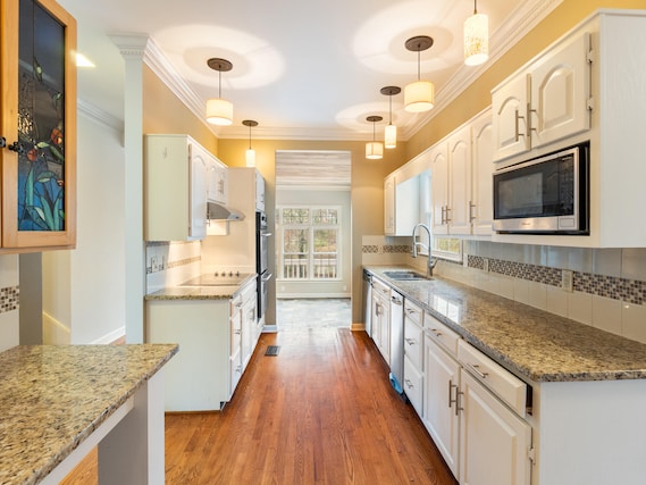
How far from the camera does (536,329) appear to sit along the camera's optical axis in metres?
1.63

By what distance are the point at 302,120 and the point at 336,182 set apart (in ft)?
9.86

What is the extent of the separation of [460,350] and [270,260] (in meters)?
3.41

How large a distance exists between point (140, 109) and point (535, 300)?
3042mm

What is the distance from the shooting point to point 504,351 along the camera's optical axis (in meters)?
1.35

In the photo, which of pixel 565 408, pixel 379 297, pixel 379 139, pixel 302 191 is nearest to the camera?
pixel 565 408

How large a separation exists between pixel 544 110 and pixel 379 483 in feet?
6.82

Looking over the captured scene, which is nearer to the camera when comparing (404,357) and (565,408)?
(565,408)

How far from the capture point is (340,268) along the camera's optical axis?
7.75 meters

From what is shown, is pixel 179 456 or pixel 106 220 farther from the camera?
pixel 106 220

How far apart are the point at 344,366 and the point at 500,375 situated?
2412 millimetres

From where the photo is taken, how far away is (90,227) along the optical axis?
391 cm

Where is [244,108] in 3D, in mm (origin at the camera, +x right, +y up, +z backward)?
(-884, 1514, -3881)

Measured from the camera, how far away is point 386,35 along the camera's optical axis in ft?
8.02

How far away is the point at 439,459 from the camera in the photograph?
2106 mm

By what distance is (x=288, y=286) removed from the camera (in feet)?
25.1

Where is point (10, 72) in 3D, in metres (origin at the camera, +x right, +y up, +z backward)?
(-0.95, 0.52, -1.06)

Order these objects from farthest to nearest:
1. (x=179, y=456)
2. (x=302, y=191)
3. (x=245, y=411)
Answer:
(x=302, y=191), (x=245, y=411), (x=179, y=456)

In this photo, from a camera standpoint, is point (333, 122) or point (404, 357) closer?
point (404, 357)

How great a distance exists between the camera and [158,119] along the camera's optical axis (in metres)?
2.90

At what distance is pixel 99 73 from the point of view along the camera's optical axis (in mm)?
3050

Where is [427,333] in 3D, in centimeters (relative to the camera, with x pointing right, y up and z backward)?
(67, -58, -218)

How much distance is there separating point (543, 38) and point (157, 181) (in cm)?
280
